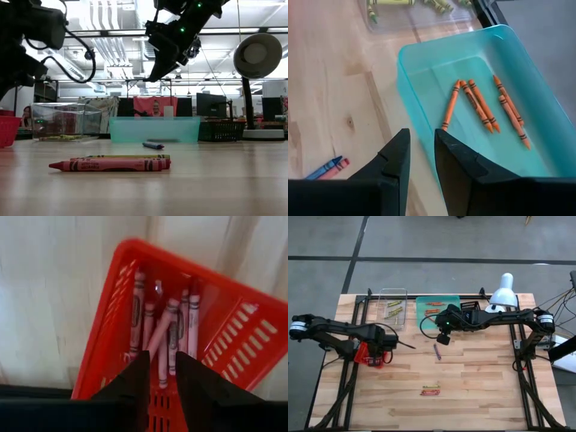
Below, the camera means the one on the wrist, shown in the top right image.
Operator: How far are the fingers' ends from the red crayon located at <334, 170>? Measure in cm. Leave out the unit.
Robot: 16.4
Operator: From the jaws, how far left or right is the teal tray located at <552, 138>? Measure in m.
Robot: right by 0.201
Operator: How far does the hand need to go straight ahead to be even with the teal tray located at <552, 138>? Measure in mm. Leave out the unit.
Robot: 151
